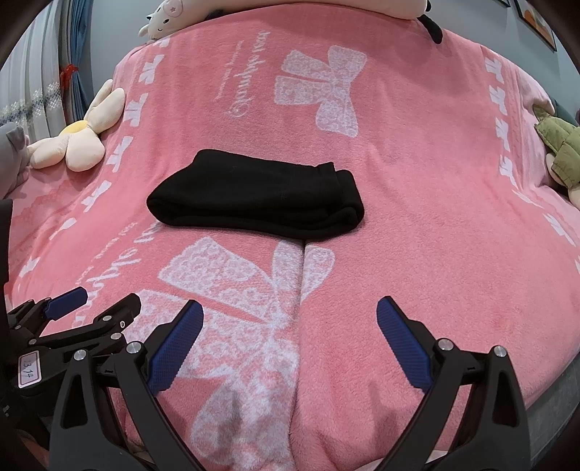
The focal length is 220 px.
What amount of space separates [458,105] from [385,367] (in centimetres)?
68.9

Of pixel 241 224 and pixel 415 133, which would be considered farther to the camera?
pixel 415 133

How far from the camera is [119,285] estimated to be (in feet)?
0.67

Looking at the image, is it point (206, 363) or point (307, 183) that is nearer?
point (206, 363)

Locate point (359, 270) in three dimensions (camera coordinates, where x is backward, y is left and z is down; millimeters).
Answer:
(-231, -75, 36)

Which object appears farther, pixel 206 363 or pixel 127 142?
pixel 127 142

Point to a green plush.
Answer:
(558, 155)

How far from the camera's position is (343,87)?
44.8 centimetres

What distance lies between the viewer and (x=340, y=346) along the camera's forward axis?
0.544 feet

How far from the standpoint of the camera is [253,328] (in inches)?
7.26

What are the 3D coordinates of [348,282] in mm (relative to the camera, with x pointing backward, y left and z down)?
(-222, -61, 48)

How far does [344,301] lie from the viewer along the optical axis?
203 millimetres

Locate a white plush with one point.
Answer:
(167, 20)

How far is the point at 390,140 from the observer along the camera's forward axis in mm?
432

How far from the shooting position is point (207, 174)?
31.7 centimetres

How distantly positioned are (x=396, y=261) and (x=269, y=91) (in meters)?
0.47

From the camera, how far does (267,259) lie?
0.26 metres

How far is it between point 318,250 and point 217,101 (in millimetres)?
449

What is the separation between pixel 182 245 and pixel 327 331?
202mm
